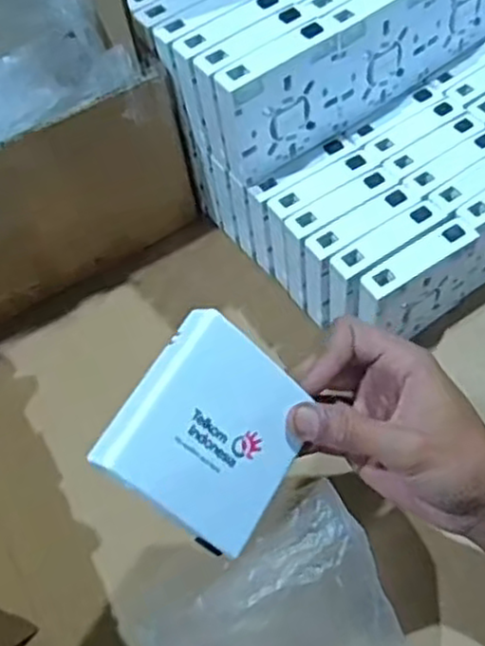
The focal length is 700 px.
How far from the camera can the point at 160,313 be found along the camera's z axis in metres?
0.543

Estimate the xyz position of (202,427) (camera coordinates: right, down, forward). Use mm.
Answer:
(-17, 47, 328)

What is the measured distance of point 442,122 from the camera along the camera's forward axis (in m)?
0.498

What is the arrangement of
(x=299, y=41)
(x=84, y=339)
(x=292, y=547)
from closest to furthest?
(x=292, y=547), (x=299, y=41), (x=84, y=339)

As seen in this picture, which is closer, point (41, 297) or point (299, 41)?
point (299, 41)

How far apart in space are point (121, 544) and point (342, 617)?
15.8 centimetres

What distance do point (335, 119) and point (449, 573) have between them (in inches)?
12.26

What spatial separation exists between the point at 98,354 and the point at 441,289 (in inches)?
9.93

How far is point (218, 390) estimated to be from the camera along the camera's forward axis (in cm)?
33.4

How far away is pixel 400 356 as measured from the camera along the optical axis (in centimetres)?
37.2

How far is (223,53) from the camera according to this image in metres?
0.430

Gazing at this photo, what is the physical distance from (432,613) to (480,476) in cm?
10.9

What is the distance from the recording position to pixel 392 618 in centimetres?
35.7

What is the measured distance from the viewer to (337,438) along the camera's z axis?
346 mm

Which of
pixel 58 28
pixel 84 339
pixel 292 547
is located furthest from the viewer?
pixel 84 339

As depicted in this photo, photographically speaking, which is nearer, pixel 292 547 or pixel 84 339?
pixel 292 547

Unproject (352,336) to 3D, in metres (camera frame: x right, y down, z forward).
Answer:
(0.059, 0.007, 0.372)

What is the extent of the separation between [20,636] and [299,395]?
0.220 m

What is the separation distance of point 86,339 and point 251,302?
0.411 ft

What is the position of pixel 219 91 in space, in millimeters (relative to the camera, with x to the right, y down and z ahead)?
(-13, -142, 426)

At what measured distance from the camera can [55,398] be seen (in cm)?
50.8

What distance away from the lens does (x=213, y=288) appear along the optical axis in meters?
0.544
